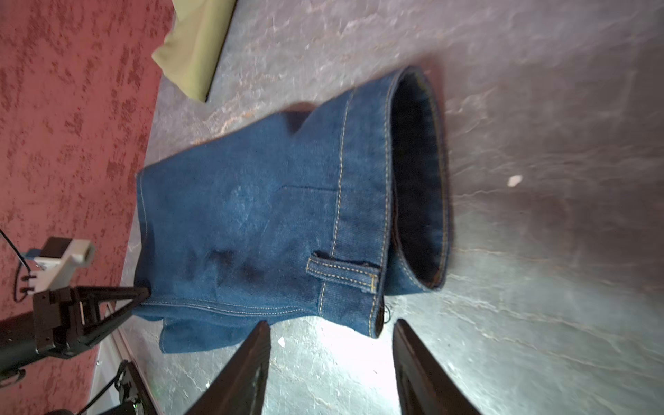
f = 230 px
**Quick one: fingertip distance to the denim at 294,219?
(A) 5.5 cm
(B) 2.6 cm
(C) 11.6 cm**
(C)

